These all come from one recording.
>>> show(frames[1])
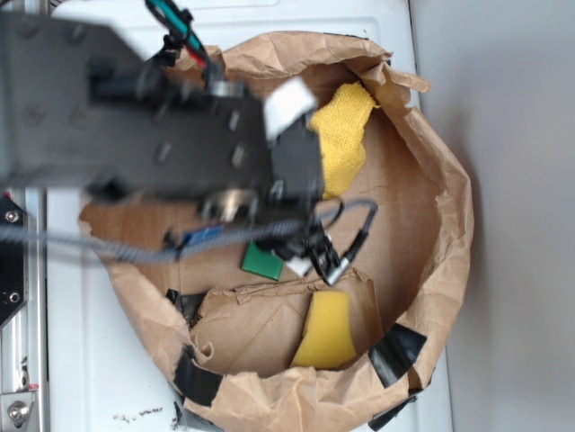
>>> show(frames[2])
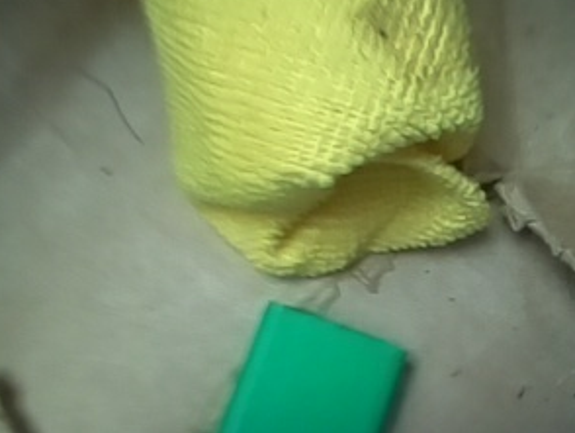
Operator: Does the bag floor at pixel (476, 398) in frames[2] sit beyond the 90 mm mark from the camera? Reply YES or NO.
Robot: YES.
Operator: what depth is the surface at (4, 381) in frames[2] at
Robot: Approximately 135 mm.
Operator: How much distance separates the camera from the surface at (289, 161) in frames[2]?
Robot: Approximately 94 mm.
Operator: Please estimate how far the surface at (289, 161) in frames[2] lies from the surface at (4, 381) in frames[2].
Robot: Approximately 85 mm.
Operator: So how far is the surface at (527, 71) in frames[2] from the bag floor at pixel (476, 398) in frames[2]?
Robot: Approximately 71 mm.
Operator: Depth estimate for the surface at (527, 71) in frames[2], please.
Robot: Approximately 141 mm.
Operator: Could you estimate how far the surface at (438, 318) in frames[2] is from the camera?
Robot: Approximately 134 mm.
